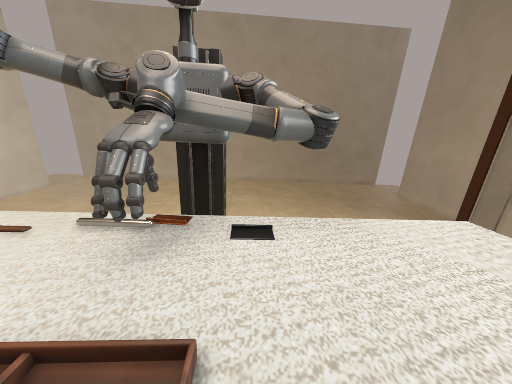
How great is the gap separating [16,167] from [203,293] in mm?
4064

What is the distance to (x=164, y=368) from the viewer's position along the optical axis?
0.454 ft

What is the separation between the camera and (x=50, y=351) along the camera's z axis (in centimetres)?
13.5

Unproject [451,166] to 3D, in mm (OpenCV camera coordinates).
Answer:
(2644, -345, 2502)

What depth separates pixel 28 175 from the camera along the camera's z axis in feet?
8.93

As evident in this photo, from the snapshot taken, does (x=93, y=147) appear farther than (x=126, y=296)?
Yes

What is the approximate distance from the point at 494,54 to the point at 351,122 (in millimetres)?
1901

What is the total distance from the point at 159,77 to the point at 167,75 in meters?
0.01

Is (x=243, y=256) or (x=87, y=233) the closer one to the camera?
(x=243, y=256)

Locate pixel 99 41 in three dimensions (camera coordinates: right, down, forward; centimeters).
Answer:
(-275.6, -265.1, 325.9)

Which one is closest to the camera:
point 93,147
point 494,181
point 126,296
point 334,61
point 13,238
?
point 126,296

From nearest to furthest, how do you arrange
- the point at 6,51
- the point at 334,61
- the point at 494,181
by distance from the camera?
the point at 6,51 < the point at 494,181 < the point at 334,61

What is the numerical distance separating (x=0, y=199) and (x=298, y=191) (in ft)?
13.99

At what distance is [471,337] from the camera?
0.580 feet

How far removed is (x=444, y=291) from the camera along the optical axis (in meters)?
0.23

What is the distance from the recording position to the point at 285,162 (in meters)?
4.03

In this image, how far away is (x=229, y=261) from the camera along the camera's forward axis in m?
0.27

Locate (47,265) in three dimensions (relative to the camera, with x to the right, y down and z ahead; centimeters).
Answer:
(-27.4, 9.7, 24.3)

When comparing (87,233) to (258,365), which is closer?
(258,365)

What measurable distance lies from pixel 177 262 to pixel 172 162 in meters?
4.07

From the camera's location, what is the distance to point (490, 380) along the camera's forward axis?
0.475ft

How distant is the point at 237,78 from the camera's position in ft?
1.94

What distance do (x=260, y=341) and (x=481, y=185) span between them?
3.32 meters
